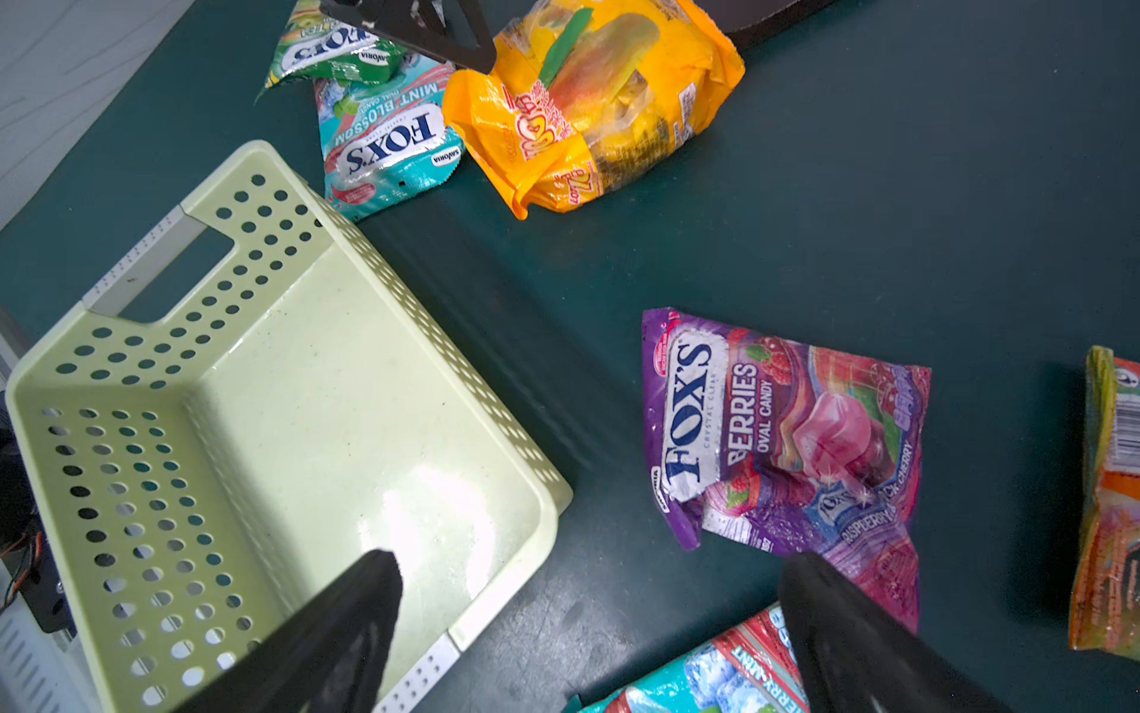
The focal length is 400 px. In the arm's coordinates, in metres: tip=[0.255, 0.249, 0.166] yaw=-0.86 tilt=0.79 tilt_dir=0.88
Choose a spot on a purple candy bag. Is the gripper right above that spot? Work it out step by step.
Purple candy bag: pixel (784, 444)
Spot straight below the gripper: (628, 521)
Offset right in the picture ≈ 0.079 m
Offset up in the picture ≈ 0.037 m
Picture right, in the arm's axes = (cos(yaw), sin(yaw)) = (cos(-0.86), sin(-0.86)) = (0.652, -0.758)
Picture up, in the arm's axes = (-sin(yaw), cos(yaw)) = (0.758, 0.652)
Move = offset right · picture right + offset up · picture up = 0.079 · (0.652, -0.758) + 0.037 · (0.758, 0.652) = (0.080, -0.036) m
Target = tip + move = (0.255, 0.249) + (0.080, -0.036) = (0.335, 0.213) m
Length of the move = √(0.080² + (-0.036)²) = 0.088 m
Lined up (within 0.02 m)? 0.088 ≥ 0.02, so no
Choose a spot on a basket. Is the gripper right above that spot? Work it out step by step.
Basket: pixel (123, 382)
Spot straight below the gripper: (628, 521)
Offset right in the picture ≈ -0.356 m
Offset up in the picture ≈ 0.082 m
Picture right, in the arm's axes = (cos(yaw), sin(yaw)) = (cos(-0.86), sin(-0.86)) = (0.652, -0.758)
Picture up, in the arm's axes = (-sin(yaw), cos(yaw)) = (0.758, 0.652)
Move = offset right · picture right + offset up · picture up = -0.356 · (0.652, -0.758) + 0.082 · (0.758, 0.652) = (-0.170, 0.323) m
Target = tip + move = (0.255, 0.249) + (-0.170, 0.323) = (0.085, 0.572) m
Length of the move = √((-0.170)² + 0.323²) = 0.365 m
Lined up (within 0.02 m)? 0.365 ≥ 0.02, so no
